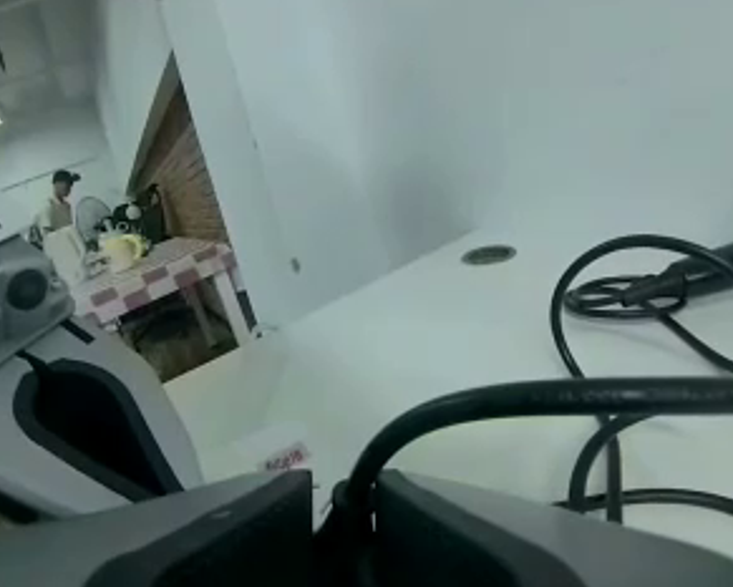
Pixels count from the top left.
Looking at this photo, what's the depth of the spot at pixel (492,260)? (Unit: m) Roughly is fine. Use a full sentence. Answer: The z-distance from the camera to the spot at pixel (492,260) is 0.45 m.
Relative to the camera, is the spot at pixel (147,124) farther off than the spot at pixel (283,396)? Answer: yes
how far away is the spot at pixel (681,374) from the camera in this shot
(Unit: m) Roughly is fine. Use a full sentence. Answer: From the viewpoint of this photo, the spot at pixel (681,374) is 0.19 m away.
which is deeper the spot at pixel (89,49) or the spot at pixel (457,233)
Use a full sentence. Answer: When the spot at pixel (89,49) and the spot at pixel (457,233) are compared by camera distance, the farther is the spot at pixel (89,49).
How far away from the viewer does the spot at pixel (109,396) sit? (Unit: m) Roughly is fine. Use a full sentence. Answer: In camera coordinates, the spot at pixel (109,396) has a depth of 0.14 m.
